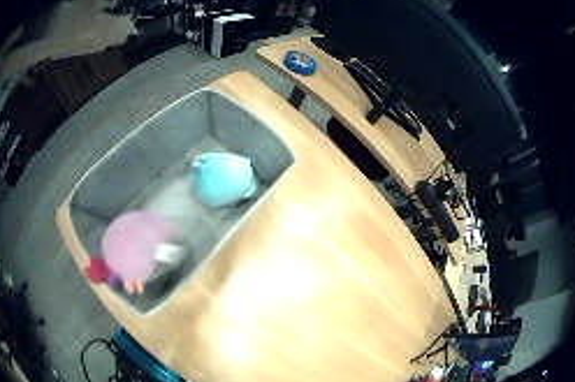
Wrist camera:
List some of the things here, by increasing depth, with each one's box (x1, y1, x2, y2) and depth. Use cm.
- gray fabric bin: [72, 88, 292, 313]; 31.3 cm
- light blue plush toy: [192, 150, 257, 206]; 31.6 cm
- blue tape roll: [283, 51, 318, 76]; 49.7 cm

